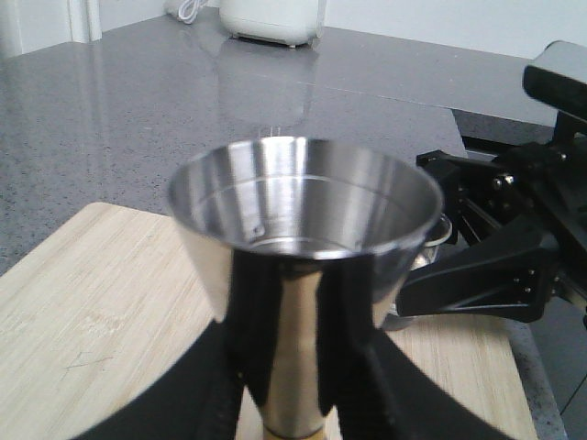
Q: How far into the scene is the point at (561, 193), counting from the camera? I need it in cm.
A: About 22.8 centimeters.
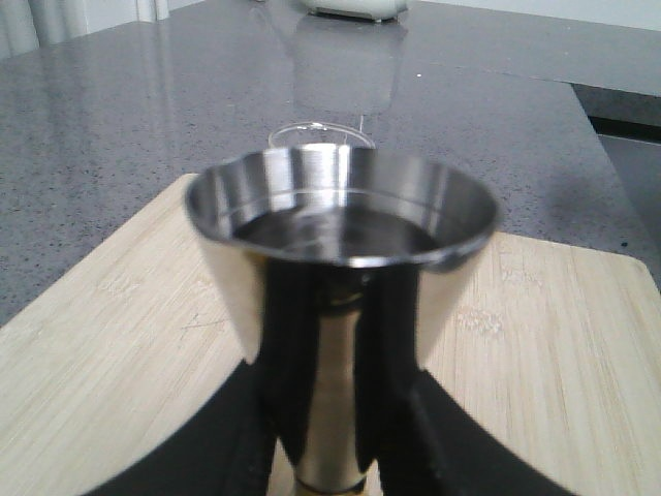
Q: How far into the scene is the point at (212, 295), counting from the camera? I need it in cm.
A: About 23.1 centimeters.
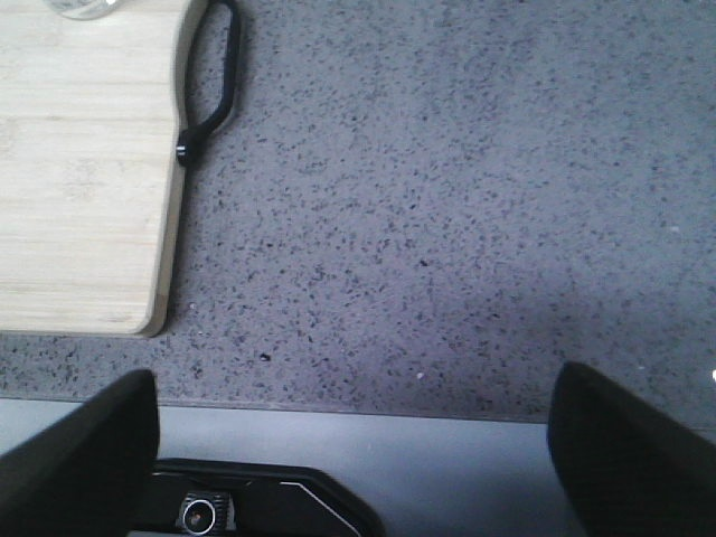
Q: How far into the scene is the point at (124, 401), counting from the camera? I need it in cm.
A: About 9.7 centimeters.
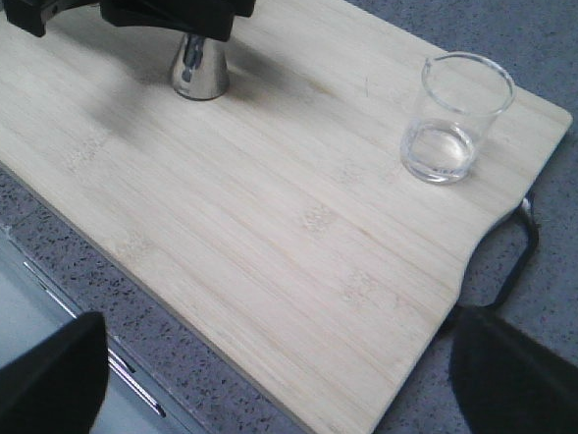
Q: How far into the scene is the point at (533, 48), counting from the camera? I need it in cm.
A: About 40.2 centimeters.
